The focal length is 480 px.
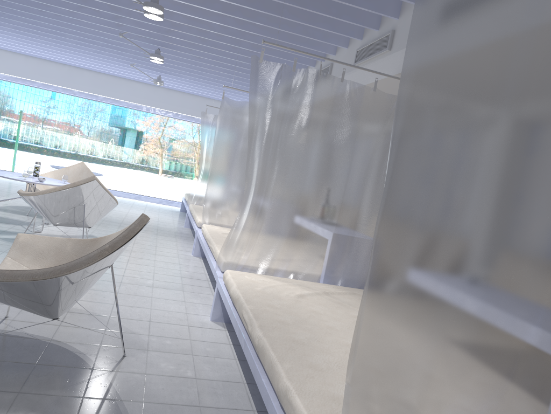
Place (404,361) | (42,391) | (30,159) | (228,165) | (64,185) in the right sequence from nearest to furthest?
(404,361), (42,391), (64,185), (228,165), (30,159)

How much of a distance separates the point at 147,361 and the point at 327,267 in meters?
1.52

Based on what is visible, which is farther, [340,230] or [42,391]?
[340,230]

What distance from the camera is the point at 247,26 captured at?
4.80 metres

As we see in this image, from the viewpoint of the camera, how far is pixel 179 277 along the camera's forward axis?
4.37m

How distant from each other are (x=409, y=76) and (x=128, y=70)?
8563 mm

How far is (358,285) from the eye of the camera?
11.9 feet

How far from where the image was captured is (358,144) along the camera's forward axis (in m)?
3.47

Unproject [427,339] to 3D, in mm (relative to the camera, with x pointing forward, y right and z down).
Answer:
(1278, 407, 355)

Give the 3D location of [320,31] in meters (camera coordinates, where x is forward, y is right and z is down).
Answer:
(4.62, 0.44, -1.70)

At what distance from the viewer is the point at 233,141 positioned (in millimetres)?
5501

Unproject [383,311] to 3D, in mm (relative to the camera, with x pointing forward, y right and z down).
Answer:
(1256, 284, 276)

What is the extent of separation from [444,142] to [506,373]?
67 cm

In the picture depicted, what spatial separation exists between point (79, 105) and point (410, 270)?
38.0ft

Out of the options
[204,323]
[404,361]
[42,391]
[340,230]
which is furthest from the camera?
[340,230]

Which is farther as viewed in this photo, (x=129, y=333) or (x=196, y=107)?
(x=196, y=107)

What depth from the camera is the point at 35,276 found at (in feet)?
6.52

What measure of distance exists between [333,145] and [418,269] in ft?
7.56

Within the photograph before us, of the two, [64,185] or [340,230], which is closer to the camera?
[340,230]

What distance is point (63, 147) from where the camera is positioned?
11373mm

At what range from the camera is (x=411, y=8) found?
138 inches

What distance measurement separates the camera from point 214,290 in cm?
418

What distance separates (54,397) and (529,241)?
1884 millimetres
